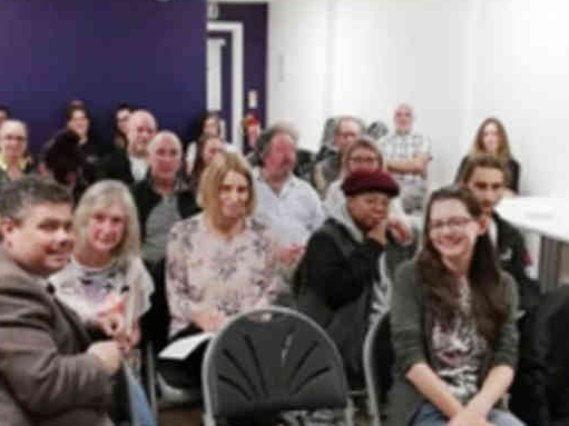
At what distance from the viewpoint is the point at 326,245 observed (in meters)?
2.69

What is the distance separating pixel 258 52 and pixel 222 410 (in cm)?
955

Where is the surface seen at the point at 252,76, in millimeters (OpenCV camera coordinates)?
(-456, -1934, 11307)

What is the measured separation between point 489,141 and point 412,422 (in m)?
3.70

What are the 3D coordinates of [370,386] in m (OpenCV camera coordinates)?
(0.24, 0.49, 2.24)

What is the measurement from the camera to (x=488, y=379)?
2141 mm

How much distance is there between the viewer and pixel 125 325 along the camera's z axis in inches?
96.0

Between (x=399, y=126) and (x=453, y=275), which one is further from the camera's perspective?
(x=399, y=126)

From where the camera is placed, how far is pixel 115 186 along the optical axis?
2.58 m

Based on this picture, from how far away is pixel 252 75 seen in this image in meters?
11.3

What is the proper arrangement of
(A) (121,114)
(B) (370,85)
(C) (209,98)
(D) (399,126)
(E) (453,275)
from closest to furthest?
(E) (453,275), (A) (121,114), (D) (399,126), (B) (370,85), (C) (209,98)

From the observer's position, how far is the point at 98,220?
8.15ft

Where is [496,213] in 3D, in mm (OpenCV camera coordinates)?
(770, 0, 2921)

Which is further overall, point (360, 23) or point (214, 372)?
point (360, 23)

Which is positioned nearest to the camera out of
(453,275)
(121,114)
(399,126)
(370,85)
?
(453,275)

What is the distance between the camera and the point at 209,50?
11.2 metres

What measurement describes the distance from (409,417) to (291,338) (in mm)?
408

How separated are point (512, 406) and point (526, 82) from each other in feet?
12.6

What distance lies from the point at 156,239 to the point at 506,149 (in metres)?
3.02

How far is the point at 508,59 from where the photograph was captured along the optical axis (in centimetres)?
587

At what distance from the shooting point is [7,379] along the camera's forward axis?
1.53m

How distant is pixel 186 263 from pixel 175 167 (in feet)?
3.02

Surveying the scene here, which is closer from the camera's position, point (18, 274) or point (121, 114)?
point (18, 274)
